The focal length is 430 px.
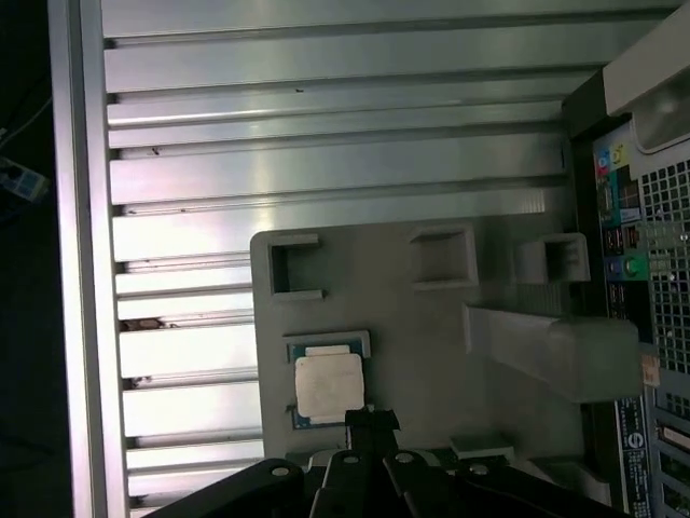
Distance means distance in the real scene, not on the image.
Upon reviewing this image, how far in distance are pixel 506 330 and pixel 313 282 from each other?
0.415 feet

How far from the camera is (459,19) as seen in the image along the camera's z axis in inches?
12.04

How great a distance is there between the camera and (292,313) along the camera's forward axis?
287 mm

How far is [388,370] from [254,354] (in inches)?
3.60

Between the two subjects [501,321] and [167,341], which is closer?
[501,321]

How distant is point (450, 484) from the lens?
100mm

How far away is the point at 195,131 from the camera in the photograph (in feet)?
0.976

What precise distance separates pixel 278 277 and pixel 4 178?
1.171 metres

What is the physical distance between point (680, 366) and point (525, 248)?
0.103 metres

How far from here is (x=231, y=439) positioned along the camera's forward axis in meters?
0.290

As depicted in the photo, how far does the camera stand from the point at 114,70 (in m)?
0.297

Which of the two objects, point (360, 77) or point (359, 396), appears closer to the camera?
point (359, 396)

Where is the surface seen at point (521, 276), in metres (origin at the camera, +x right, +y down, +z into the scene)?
(0.117, 0.008, 0.282)

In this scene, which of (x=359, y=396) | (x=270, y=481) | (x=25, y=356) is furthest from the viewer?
(x=25, y=356)

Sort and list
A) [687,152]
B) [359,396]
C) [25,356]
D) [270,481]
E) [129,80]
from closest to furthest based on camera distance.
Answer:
[270,481] → [687,152] → [359,396] → [129,80] → [25,356]

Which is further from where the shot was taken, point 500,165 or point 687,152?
point 500,165

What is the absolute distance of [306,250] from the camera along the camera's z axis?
11.42 inches

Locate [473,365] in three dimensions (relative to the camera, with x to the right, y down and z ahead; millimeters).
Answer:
(88, 69, 290)

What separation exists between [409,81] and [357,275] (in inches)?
5.68

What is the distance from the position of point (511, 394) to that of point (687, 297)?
0.119 meters

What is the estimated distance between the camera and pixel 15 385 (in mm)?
1068

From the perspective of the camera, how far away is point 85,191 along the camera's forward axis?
295mm

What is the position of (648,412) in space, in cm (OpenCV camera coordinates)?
(19.5, 9.5, 27.1)
